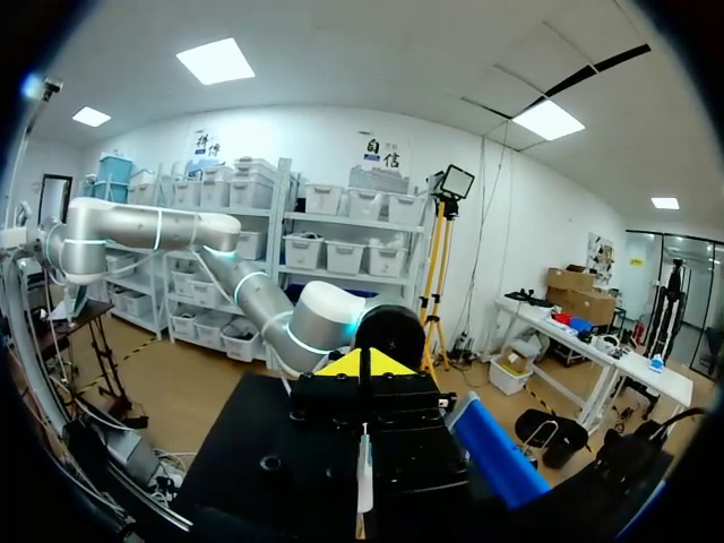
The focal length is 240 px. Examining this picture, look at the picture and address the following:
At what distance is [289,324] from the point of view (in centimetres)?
39.4

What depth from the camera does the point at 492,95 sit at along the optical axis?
4.825 ft

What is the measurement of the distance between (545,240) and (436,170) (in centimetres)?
184.0

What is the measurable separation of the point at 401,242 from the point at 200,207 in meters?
1.72

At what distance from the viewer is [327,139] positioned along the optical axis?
2.18 meters

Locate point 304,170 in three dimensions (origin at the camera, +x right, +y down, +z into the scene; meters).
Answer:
(-0.618, -0.941, 2.198)

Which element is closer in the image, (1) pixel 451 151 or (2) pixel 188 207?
(2) pixel 188 207

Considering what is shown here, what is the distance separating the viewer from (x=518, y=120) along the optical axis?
1700 mm

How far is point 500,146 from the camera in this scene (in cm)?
234.5

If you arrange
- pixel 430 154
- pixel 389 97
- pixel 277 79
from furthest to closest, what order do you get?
pixel 430 154, pixel 389 97, pixel 277 79

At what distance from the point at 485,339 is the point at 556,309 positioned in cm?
106.4

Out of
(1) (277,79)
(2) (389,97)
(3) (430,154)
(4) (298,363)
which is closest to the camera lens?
(4) (298,363)

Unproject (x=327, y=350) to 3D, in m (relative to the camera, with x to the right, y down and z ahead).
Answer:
(-0.064, 0.140, 0.370)

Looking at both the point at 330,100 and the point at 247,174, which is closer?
the point at 247,174

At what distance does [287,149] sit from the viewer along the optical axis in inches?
84.71

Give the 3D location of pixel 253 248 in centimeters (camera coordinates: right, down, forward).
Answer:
(-91.3, -13.2, 177.8)

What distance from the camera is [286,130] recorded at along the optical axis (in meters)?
2.12

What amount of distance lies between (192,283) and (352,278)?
1361mm

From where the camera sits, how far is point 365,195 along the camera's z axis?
70.10 inches

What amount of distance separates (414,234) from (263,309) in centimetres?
190.1

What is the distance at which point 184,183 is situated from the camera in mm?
1590

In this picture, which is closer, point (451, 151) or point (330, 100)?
point (330, 100)

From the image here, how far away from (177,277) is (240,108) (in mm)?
1969
